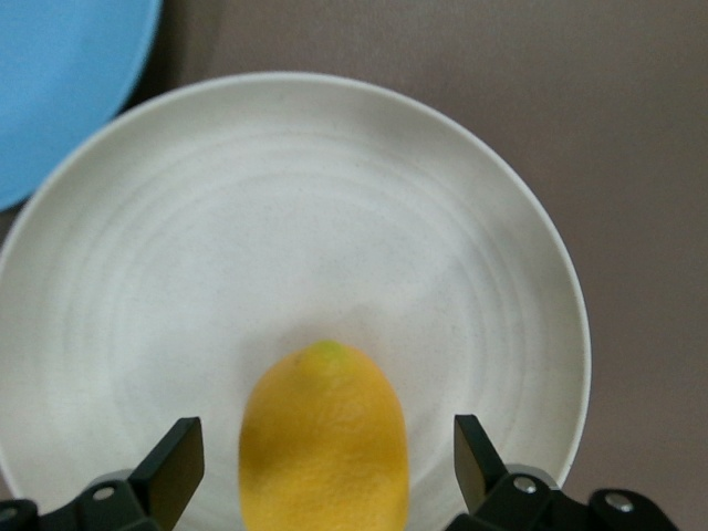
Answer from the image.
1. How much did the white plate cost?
I can't tell the plate's price from a photo.
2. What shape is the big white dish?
The white dish is round.
3. What's the camera's distance to the small oval orange-yellow lemon seen at x=324, y=444?
Approx. 128 millimetres
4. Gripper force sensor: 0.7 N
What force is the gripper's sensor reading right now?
0.7 N
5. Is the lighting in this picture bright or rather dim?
Rather dim and soft
